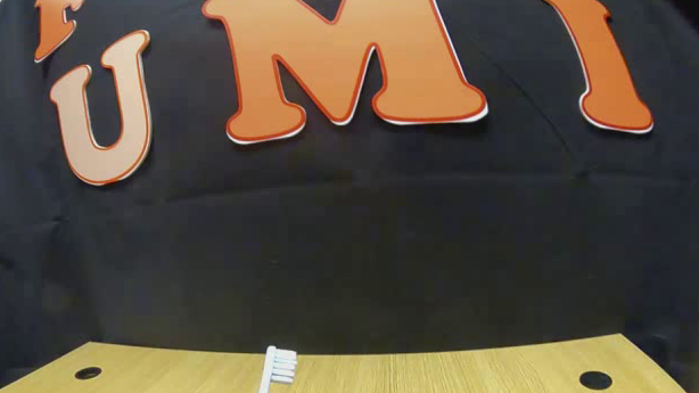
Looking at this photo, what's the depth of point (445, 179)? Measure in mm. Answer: Around 459 millimetres
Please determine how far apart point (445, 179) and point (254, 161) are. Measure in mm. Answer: Around 260 millimetres
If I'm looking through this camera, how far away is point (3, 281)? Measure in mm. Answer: Around 545 millimetres
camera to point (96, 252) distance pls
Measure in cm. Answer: Around 59.1 centimetres
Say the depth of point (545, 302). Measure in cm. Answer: Around 45.3 centimetres
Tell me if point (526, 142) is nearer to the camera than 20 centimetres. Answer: No
